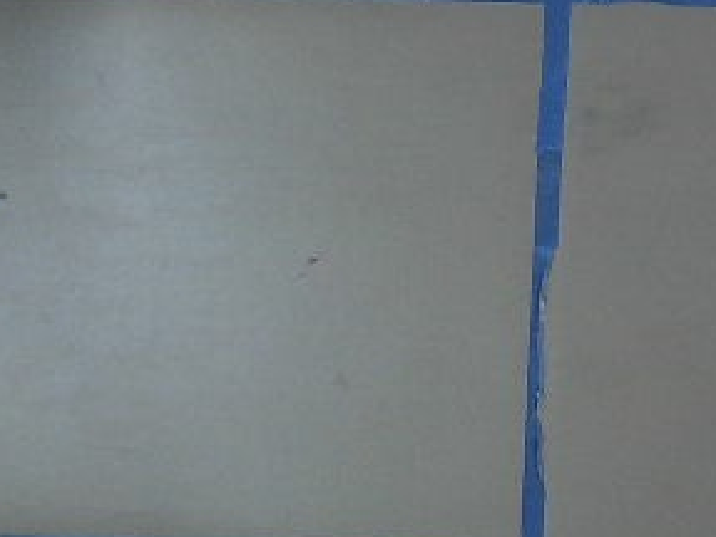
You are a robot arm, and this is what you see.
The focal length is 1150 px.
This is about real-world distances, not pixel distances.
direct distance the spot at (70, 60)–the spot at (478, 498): 241 millimetres
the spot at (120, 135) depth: 467 millimetres
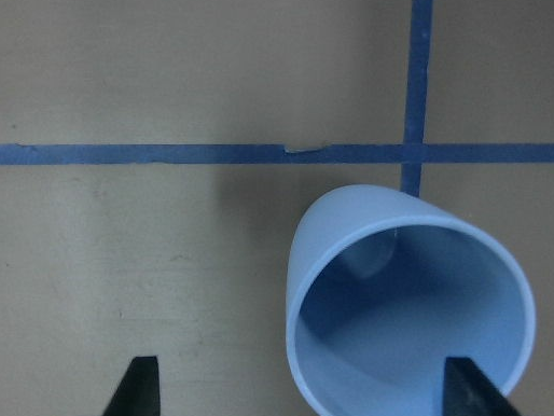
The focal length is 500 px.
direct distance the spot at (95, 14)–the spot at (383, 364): 203 millimetres
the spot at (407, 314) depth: 233 millimetres
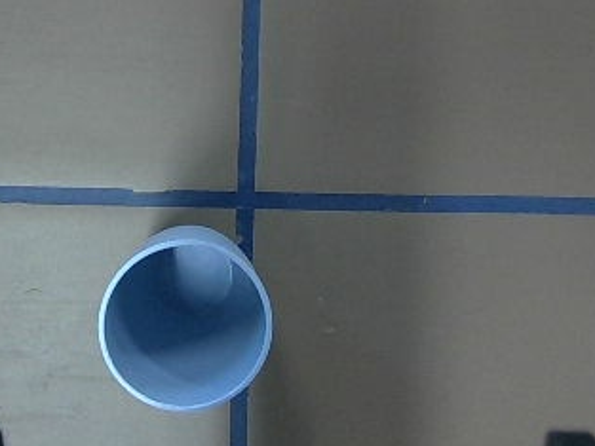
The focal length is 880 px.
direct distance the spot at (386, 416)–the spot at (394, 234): 107 millimetres
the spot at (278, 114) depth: 495 millimetres
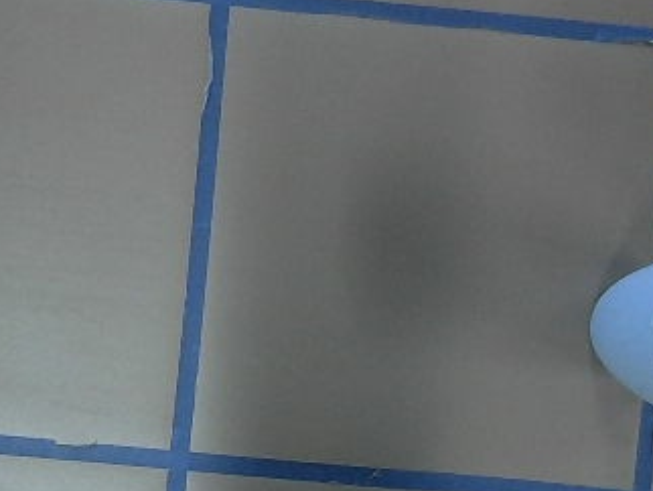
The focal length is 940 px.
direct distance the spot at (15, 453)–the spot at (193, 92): 207 millimetres
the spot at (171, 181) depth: 478 millimetres
